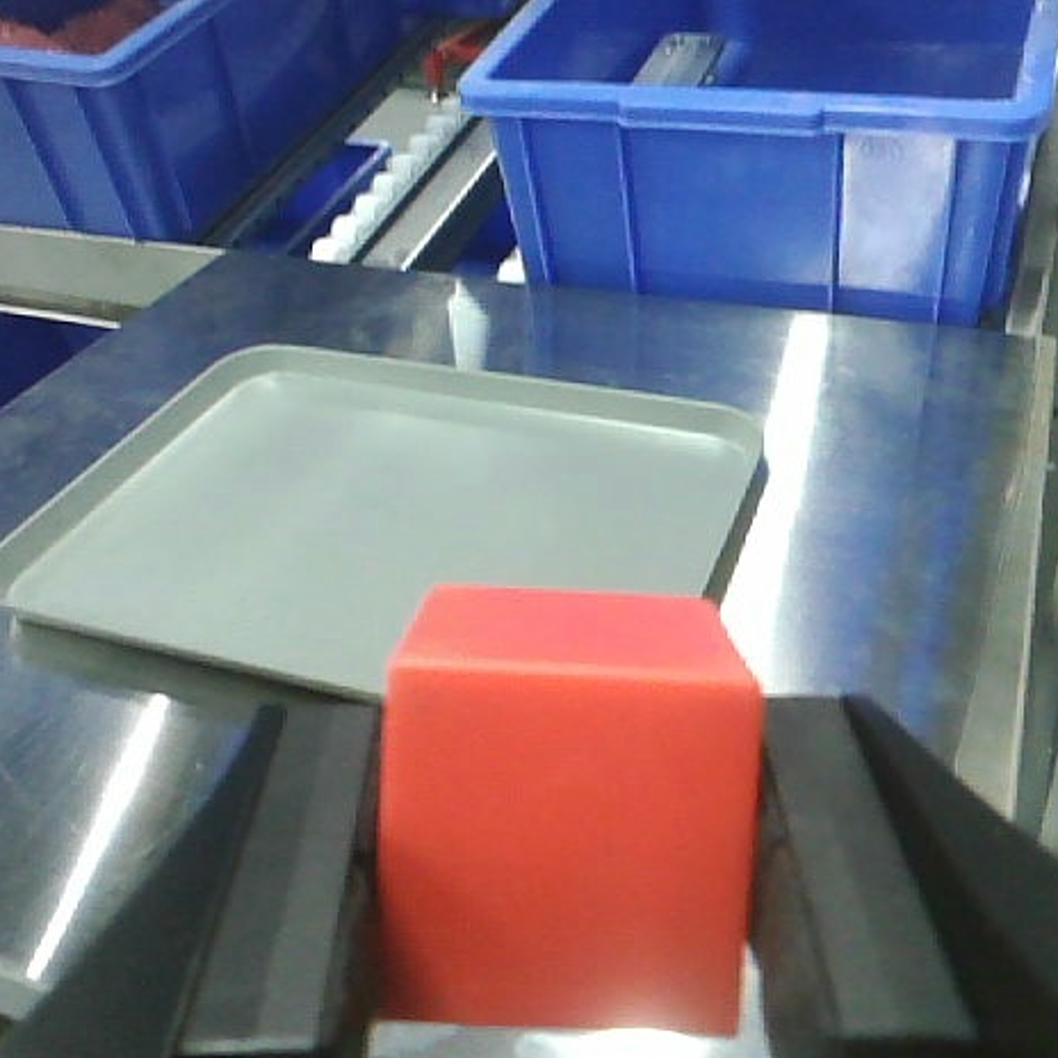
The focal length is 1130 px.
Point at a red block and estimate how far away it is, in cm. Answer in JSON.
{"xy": [573, 737], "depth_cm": 10.3}
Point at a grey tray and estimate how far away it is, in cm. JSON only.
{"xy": [270, 527], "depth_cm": 59.3}
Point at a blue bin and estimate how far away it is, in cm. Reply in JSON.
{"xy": [847, 163], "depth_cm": 66.4}
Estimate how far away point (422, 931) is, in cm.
10.3
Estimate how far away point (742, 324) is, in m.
0.712
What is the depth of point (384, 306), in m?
0.773
